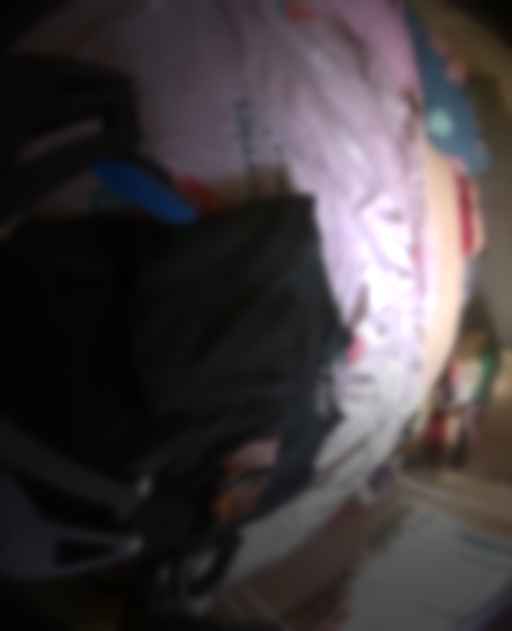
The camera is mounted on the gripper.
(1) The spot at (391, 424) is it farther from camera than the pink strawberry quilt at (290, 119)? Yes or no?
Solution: Yes
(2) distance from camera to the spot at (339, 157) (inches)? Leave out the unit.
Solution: 9.0
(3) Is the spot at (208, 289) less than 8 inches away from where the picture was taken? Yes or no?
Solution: Yes
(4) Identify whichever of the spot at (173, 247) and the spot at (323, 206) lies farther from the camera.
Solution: spot at (323, 206)
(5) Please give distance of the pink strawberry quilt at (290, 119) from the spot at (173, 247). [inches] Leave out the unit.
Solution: 7.0
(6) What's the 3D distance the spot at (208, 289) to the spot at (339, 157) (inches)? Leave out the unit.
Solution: 8.7
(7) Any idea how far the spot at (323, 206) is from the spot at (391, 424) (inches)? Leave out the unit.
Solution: 23.8
